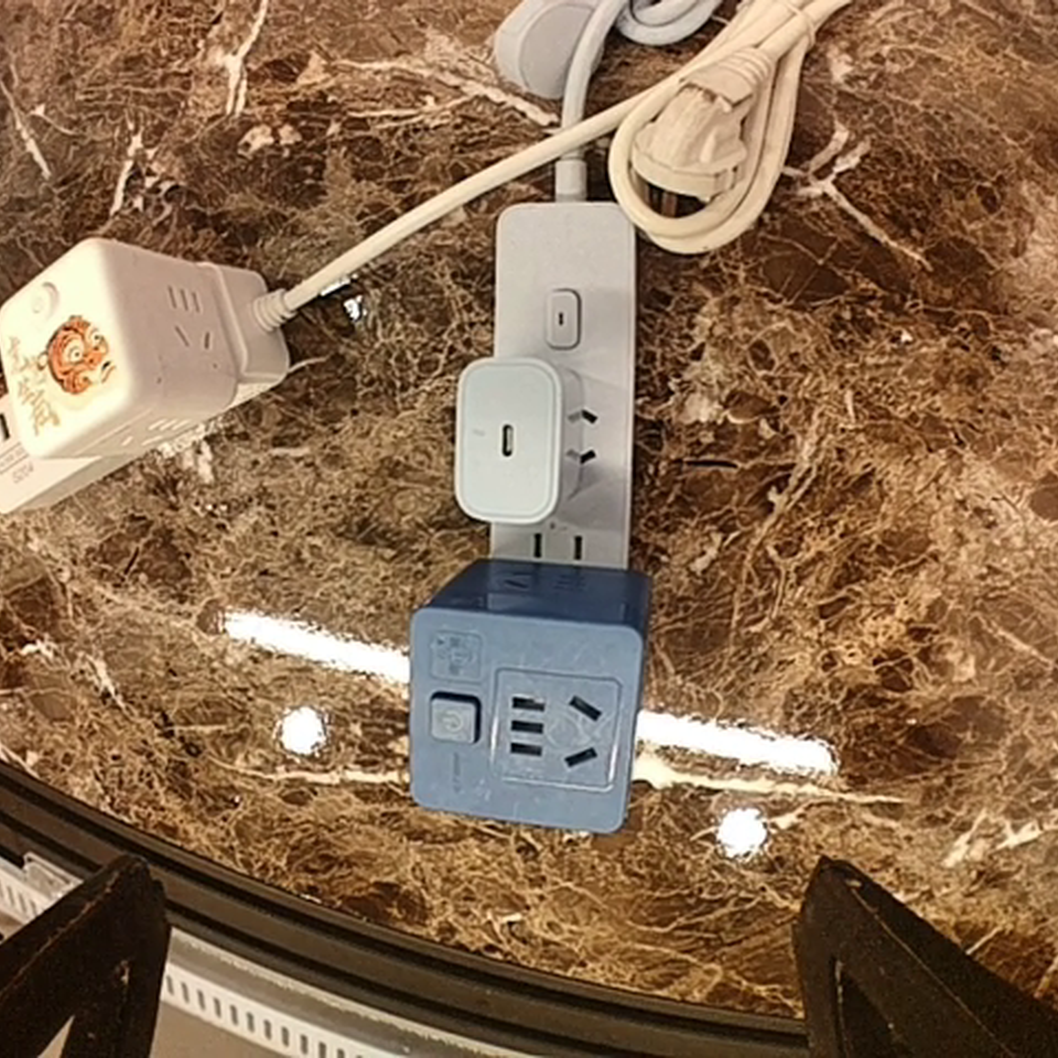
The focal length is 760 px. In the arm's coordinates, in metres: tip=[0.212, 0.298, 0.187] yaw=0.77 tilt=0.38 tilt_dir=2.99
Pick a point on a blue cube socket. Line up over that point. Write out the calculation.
Blue cube socket: pixel (530, 649)
Spot straight below the gripper: (574, 690)
Gap right in the picture ≈ -0.011 m
Gap up in the picture ≈ 0.011 m
Picture right, in the arm's axes = (cos(yaw), sin(yaw)) = (cos(0.77), sin(0.77)) = (0.718, 0.696)
Picture up, in the arm's axes = (-sin(yaw), cos(yaw)) = (-0.696, 0.718)
Move = gap right × picture right + gap up × picture up = -0.011 × (0.718, 0.696) + 0.011 × (-0.696, 0.718) = (-0.016, 0.000) m
Target = tip + move = (0.212, 0.298) + (-0.016, 0.000) = (0.196, 0.298) m
Distance to move = √((-0.016)² + 0.000²) = 0.016 m
Already lined up (within 0.02 m)? 0.016 < 0.02, so yes
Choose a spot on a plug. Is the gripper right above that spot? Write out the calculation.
Plug: pixel (519, 406)
Spot straight below the gripper: (574, 690)
Gap right in the picture ≈ -0.017 m
Gap up in the picture ≈ 0.069 m
Picture right, in the arm's axes = (cos(yaw), sin(yaw)) = (cos(0.77), sin(0.77)) = (0.718, 0.696)
Picture up, in the arm's axes = (-sin(yaw), cos(yaw)) = (-0.696, 0.718)
Move = gap right × picture right + gap up × picture up = -0.017 × (0.718, 0.696) + 0.069 × (-0.696, 0.718) = (-0.060, 0.038) m
Target = tip + move = (0.212, 0.298) + (-0.060, 0.038) = (0.152, 0.336) m
Distance to move = √((-0.060)² + 0.038²) = 0.071 m
Lined up (within 0.02 m)? 0.071 ≥ 0.02, so no
